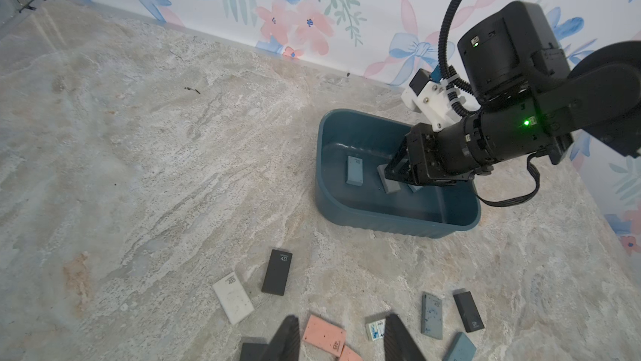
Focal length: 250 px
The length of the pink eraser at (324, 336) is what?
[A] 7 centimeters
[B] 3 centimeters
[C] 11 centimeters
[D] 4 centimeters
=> D
